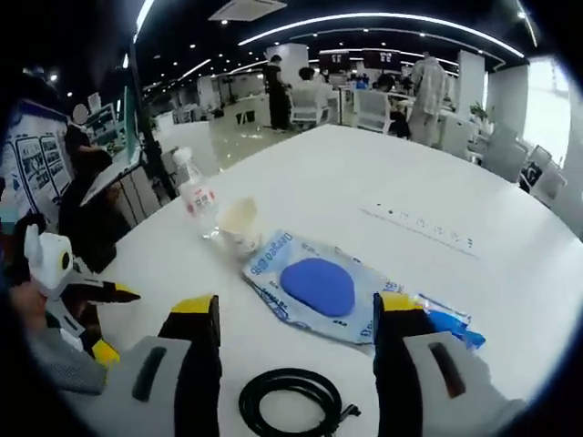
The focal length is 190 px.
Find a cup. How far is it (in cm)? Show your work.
Position in the image: (238, 220)
Endpoints: (234, 203), (247, 257)
Apparent span = √((247 - 234)² + (257 - 203)²) = 56 px
Physical span ≈ 8.4 cm
Depth = focal length × physical span / apparent span = 190 × 8.4 / 56 = 28.5 cm
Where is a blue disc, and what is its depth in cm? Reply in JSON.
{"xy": [314, 281], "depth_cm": 25.1}
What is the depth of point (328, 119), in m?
3.037
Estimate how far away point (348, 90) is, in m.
2.750
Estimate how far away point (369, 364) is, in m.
0.163
